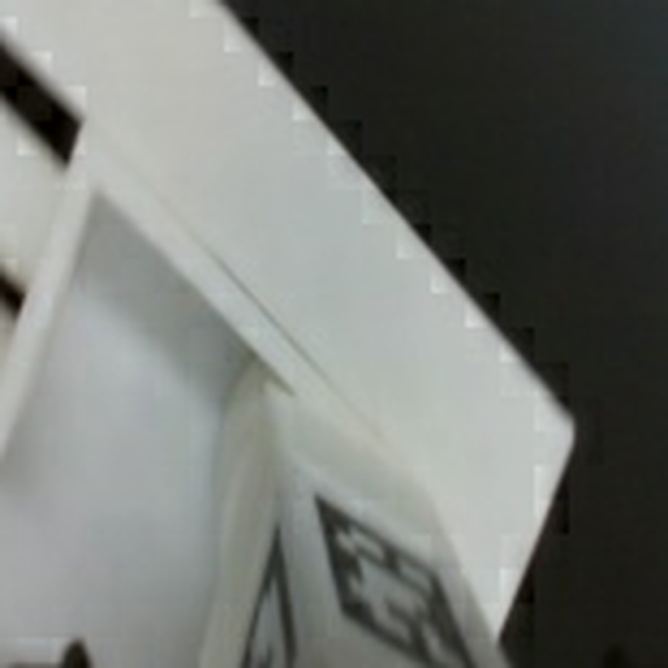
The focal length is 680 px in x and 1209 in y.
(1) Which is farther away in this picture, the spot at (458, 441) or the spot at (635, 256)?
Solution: the spot at (635, 256)
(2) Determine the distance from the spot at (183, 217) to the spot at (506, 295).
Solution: 3.1 inches
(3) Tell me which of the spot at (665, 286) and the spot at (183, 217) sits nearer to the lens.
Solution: the spot at (183, 217)
